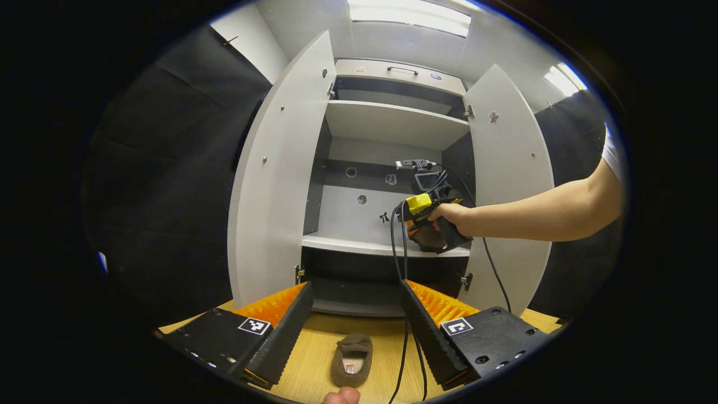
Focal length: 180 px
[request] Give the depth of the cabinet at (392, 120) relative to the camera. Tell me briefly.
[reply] Estimated at 57.0 cm.
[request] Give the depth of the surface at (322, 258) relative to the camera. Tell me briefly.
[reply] Estimated at 66.1 cm.
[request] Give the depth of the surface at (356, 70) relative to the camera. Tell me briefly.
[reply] Estimated at 52.1 cm.
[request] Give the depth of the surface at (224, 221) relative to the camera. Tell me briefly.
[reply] Estimated at 78.4 cm.
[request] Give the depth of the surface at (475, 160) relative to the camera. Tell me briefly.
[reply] Estimated at 46.4 cm.
